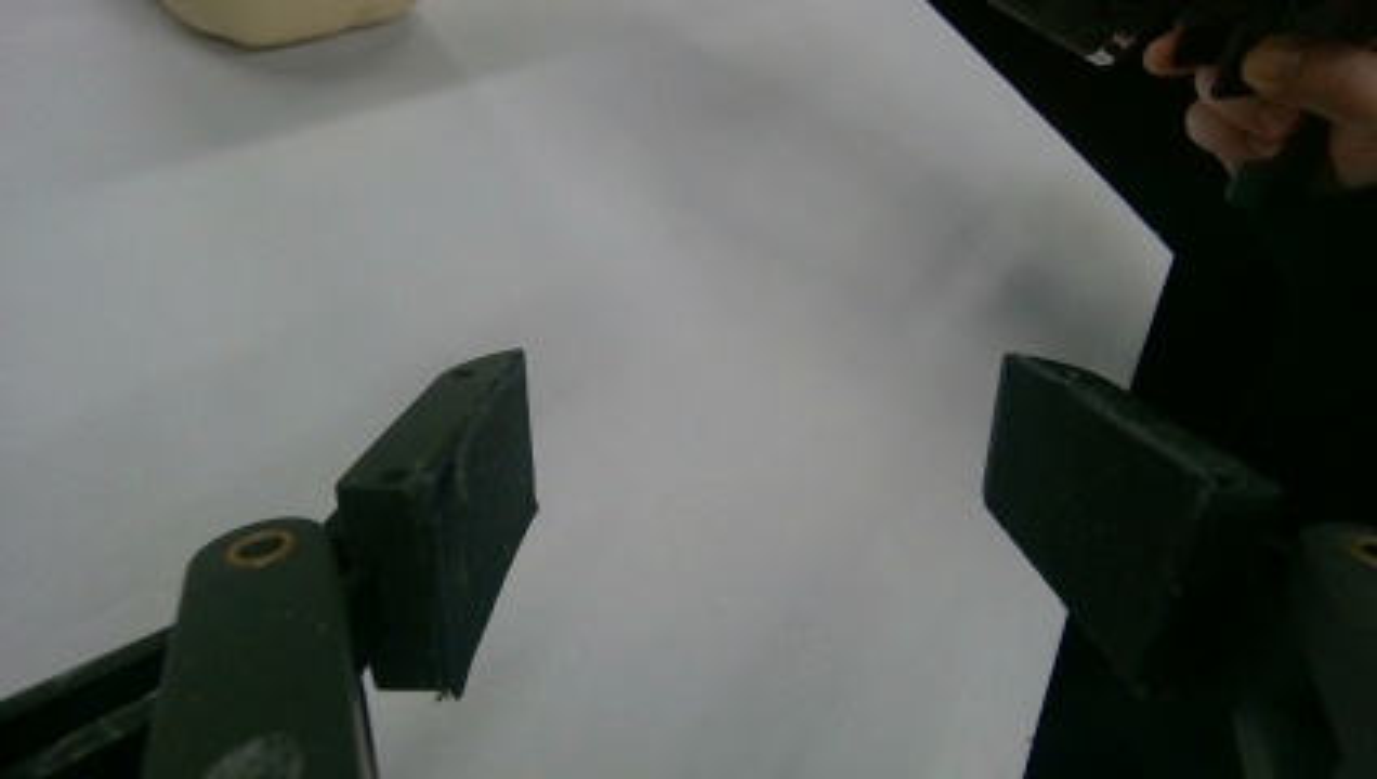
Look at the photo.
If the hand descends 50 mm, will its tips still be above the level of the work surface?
yes
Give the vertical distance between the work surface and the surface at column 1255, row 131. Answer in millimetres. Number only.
115
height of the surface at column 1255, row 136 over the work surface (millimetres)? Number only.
113
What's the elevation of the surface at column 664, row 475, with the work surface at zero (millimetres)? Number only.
0
